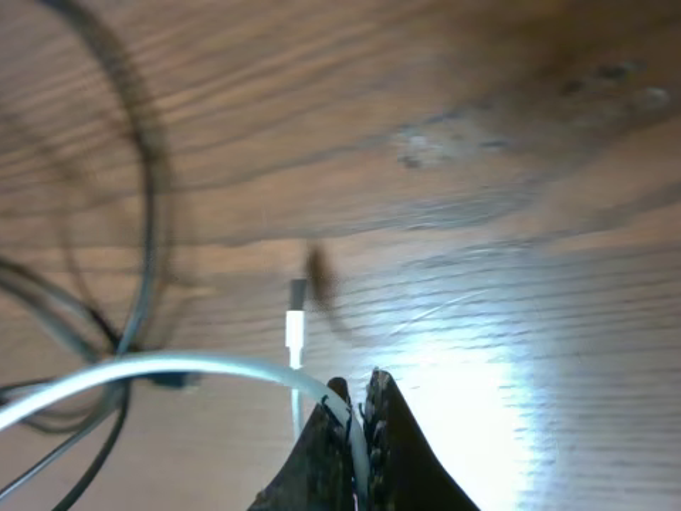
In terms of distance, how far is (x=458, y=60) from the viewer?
0.147 metres

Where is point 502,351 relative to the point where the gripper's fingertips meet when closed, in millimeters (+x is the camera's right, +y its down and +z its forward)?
(58, 1, 73)

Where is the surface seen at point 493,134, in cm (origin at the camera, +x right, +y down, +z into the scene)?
(5.0, -4.0, 14.9)

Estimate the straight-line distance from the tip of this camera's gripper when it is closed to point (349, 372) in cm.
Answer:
10.3

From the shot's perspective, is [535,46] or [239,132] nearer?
[535,46]

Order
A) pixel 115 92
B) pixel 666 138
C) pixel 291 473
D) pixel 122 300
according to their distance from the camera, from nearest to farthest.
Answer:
1. pixel 291 473
2. pixel 666 138
3. pixel 115 92
4. pixel 122 300

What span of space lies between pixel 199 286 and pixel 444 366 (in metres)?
0.117

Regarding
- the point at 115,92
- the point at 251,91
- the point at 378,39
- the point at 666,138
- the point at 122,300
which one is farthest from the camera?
the point at 122,300

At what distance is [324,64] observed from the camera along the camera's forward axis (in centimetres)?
16.5

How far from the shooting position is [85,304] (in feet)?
0.829

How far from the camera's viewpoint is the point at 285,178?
0.601 ft

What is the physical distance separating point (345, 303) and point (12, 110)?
0.198m

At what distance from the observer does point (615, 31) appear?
0.129 m

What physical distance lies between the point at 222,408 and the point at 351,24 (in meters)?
0.185

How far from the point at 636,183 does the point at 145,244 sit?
0.668ft

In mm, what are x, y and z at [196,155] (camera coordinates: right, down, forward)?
(-61, -43, 197)

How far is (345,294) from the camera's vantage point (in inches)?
7.37

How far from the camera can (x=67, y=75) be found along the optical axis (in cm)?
21.3

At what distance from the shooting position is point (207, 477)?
253 mm

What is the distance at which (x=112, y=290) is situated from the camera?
0.241 m

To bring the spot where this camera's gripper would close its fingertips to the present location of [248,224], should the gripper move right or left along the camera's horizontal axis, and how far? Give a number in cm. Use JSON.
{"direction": "left", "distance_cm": 4.0}

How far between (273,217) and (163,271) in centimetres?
7.0

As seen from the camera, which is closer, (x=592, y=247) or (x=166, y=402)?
(x=592, y=247)

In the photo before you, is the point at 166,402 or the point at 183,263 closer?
the point at 183,263

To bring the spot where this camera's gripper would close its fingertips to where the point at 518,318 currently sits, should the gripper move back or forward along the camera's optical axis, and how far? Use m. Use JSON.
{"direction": "forward", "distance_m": 0.067}

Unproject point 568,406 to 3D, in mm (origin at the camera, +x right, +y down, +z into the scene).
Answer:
(82, 54, 164)

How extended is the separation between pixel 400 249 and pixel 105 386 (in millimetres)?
199
